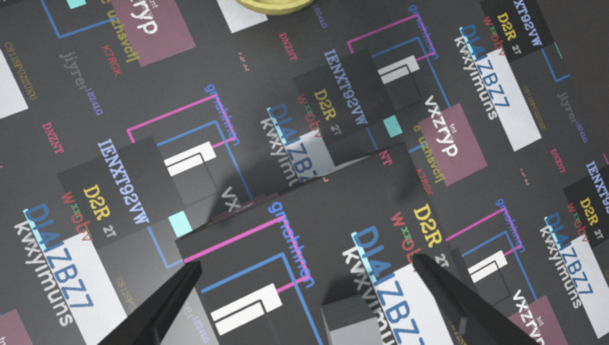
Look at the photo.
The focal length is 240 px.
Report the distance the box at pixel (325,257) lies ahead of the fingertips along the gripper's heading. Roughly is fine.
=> 28 mm
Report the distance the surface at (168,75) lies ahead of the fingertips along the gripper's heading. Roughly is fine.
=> 109 mm
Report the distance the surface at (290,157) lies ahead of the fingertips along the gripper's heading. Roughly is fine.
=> 100 mm
